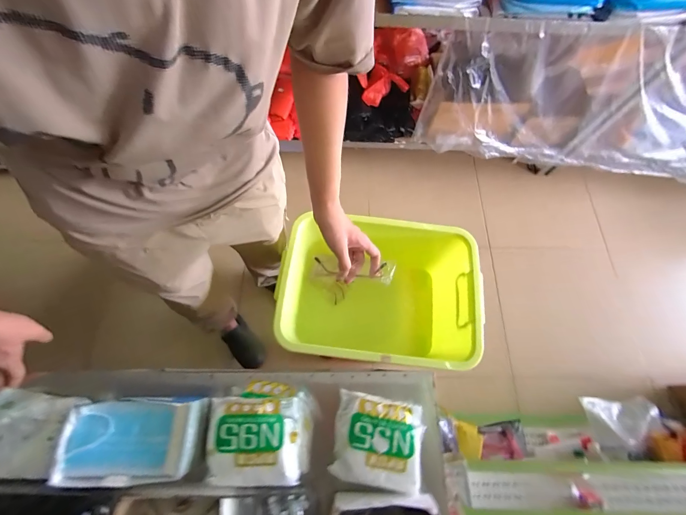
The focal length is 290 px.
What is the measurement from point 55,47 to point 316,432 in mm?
567

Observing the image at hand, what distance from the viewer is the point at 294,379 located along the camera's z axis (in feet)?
1.72

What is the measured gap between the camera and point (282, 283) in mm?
727

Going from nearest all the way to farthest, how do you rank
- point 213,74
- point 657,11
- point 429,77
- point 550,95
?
point 213,74, point 657,11, point 550,95, point 429,77

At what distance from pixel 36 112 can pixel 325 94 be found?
12.60 inches

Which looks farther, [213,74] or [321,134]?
[321,134]

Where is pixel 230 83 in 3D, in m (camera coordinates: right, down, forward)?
(-0.106, -0.163, 0.271)

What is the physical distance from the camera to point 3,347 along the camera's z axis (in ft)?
1.46

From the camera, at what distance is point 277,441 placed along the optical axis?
43.4 centimetres

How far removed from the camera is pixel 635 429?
1.06 m

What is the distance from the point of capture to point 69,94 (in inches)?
9.14

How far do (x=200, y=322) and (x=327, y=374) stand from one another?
672 mm

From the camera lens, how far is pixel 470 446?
1.00 m

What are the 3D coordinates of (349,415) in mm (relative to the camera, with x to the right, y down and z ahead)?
(11, 256, 468)

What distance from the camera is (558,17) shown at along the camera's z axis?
93.9 centimetres

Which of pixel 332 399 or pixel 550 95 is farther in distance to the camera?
pixel 550 95

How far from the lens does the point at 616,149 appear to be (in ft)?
4.81

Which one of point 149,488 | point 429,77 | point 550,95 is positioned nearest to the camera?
point 149,488

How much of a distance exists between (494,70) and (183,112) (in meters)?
1.19

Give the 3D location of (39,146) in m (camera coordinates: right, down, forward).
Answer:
(-0.328, -0.120, 0.312)

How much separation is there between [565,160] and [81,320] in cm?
232.1

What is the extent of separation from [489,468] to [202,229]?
0.93m

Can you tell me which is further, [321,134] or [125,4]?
[321,134]
